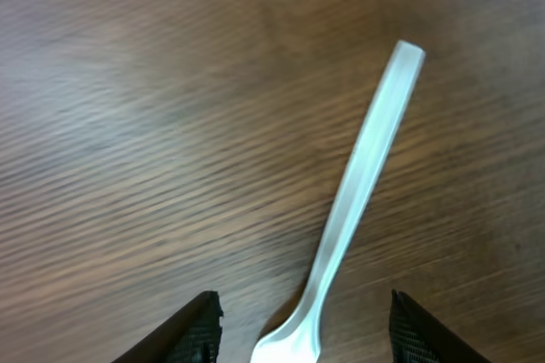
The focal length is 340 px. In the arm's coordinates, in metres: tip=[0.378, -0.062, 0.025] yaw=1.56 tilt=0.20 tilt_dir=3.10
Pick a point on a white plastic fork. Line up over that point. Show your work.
White plastic fork: pixel (286, 353)
Going straight down, the gripper lands at: (303, 251)
Error right in the picture ~ -0.007 m
Error up in the picture ~ -0.042 m
Picture right, in the arm's axes = (cos(yaw), sin(yaw)) = (cos(1.56), sin(1.56)) = (0.011, 1.000)
Picture up, in the arm's axes = (-sin(yaw), cos(yaw)) = (-1.000, 0.011)
Move = error right * picture right + error up * picture up = -0.007 * (0.011, 1.000) + (-0.042) * (-1.000, 0.011) = (0.042, -0.007) m
Target = tip + move = (0.378, -0.062) + (0.042, -0.007) = (0.420, -0.069) m
Length of the move = sqrt(0.042**2 + (-0.007)**2) = 0.043 m
Lined up before the move (within 0.02 m)? 0.043 >= 0.02, so no
